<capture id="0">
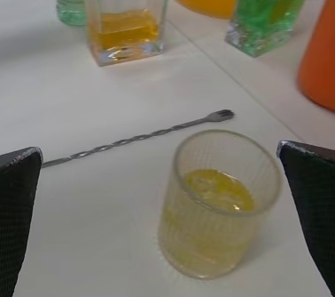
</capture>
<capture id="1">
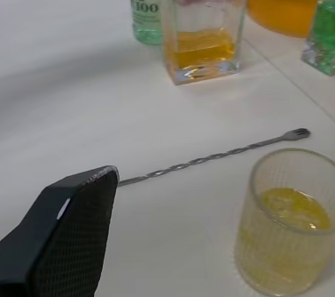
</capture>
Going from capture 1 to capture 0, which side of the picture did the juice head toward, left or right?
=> Left
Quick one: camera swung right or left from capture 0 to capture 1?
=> Left
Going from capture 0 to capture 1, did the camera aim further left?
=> Yes
